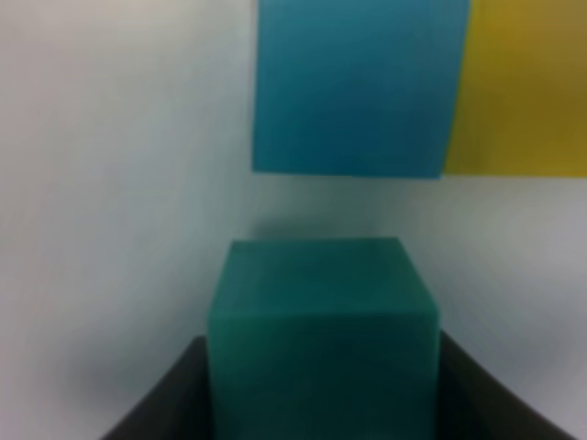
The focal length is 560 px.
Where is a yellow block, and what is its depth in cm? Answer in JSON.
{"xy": [520, 118], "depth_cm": 13.6}
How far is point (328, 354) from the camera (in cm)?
9.9
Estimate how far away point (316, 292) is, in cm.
10.5
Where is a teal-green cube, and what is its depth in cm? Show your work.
Position in the image: (325, 327)
Edges: (208, 339), (438, 339)
Size in pixels = 438 - 208 = 230 px
Real size ≈ 4.2 cm
Distance from the camera = focal length * real size / size in pixels = 560 * 4.2 / 230 = 10.2 cm
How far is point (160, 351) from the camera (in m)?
0.160
